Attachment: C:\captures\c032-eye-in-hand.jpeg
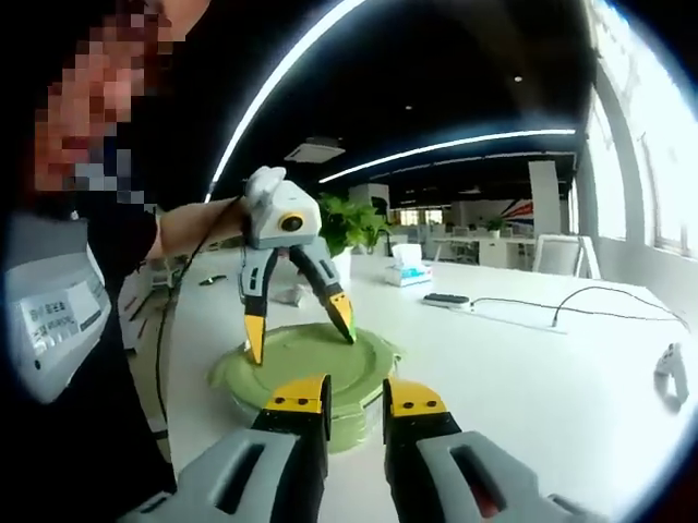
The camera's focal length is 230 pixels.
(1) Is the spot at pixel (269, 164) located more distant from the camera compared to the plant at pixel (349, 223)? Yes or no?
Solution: Yes
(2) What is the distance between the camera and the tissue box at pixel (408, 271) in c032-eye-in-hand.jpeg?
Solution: 74.4 centimeters
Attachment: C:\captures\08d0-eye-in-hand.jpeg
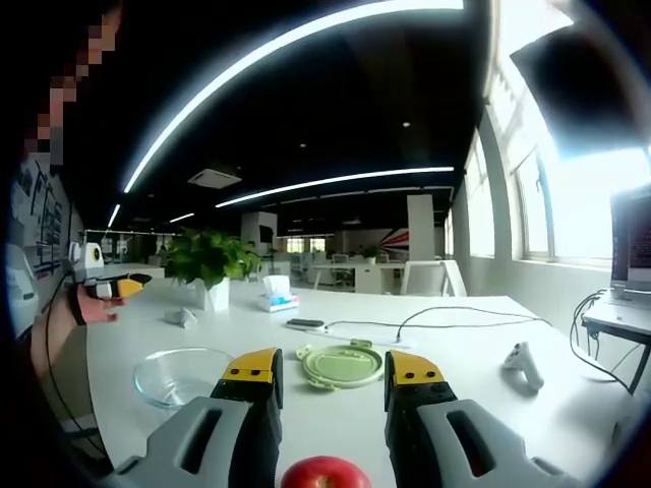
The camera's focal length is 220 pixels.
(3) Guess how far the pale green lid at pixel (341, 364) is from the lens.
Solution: 38.4 centimeters
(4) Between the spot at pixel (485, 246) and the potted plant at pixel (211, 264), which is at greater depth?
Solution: The spot at pixel (485, 246)
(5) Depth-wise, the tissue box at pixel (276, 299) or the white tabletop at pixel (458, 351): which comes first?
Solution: The white tabletop
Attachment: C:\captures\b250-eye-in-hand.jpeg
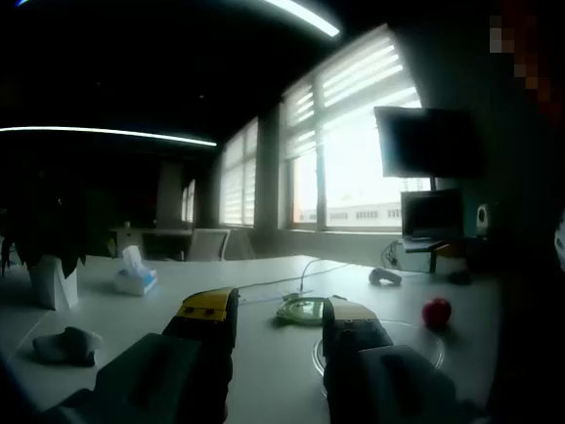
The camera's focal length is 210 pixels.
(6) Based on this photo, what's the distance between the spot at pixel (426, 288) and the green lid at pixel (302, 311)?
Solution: 43.2 centimeters
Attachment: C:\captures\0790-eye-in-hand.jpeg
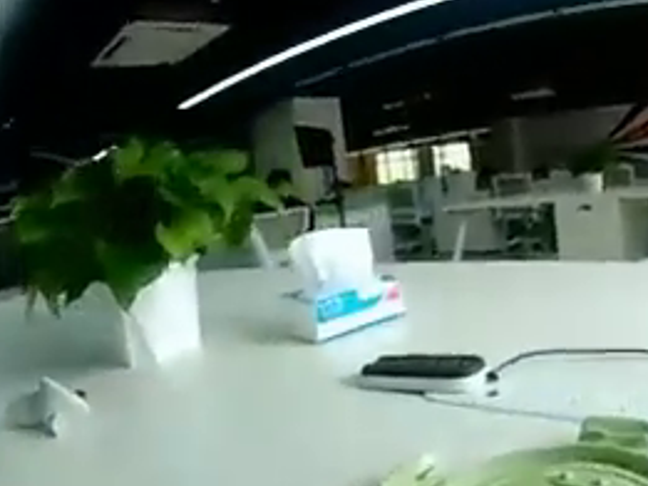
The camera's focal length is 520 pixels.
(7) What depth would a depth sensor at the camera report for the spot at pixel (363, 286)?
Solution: 68.8 centimeters
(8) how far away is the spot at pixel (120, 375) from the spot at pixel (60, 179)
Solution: 27.1 centimeters
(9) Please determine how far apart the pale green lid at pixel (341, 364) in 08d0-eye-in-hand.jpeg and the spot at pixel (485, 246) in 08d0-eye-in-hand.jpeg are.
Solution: 316.4 centimeters
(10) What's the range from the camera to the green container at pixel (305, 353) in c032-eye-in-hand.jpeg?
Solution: 23.2 centimeters
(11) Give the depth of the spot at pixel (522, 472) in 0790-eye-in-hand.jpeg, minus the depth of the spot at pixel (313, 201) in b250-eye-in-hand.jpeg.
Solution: -186.8 centimeters
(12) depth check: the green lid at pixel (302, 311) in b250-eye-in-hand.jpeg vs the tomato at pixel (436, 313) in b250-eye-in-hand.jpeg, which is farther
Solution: The green lid
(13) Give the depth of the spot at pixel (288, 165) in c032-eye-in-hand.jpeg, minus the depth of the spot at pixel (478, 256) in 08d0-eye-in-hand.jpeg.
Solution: 168.9 centimeters
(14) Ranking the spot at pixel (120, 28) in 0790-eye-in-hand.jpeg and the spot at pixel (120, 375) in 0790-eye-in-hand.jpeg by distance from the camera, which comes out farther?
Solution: The spot at pixel (120, 28) in 0790-eye-in-hand.jpeg
